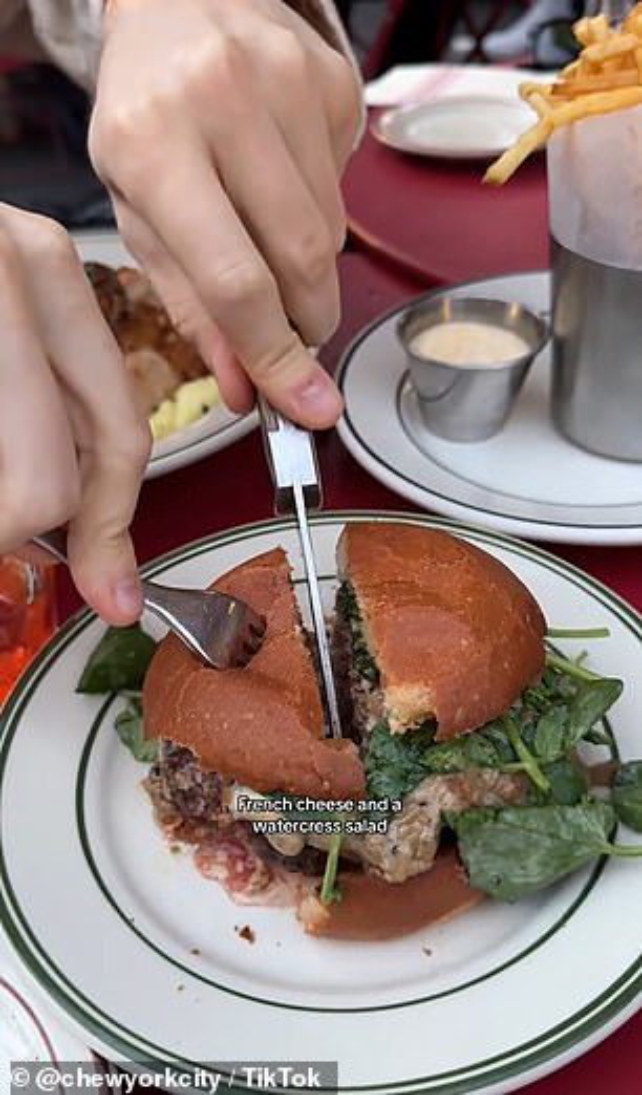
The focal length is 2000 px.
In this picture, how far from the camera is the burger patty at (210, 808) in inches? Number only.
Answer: 26.1
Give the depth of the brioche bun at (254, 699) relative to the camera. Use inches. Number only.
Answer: 25.7
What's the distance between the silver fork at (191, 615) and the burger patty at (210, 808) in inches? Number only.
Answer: 2.6
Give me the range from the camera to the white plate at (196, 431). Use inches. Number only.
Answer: 33.0
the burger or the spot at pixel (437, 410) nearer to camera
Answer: burger
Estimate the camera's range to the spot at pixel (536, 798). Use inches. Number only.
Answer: 25.6
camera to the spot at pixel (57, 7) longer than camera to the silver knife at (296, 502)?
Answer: Yep.
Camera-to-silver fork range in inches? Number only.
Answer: 26.7
